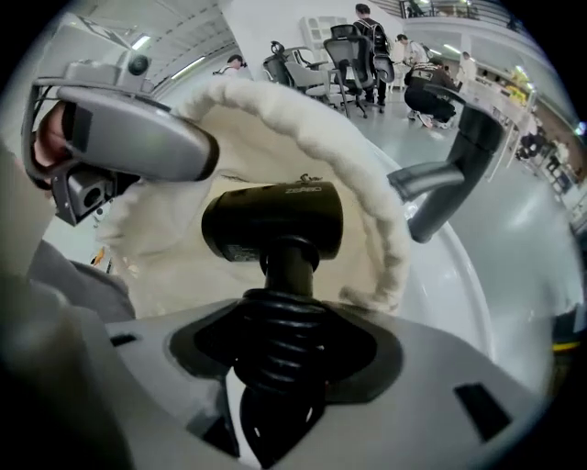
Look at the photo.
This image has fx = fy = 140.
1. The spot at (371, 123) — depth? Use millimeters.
Estimated at 1205 millimeters.
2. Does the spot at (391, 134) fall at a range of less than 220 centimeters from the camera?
yep
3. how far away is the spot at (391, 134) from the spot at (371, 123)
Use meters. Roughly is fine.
About 0.33 meters.
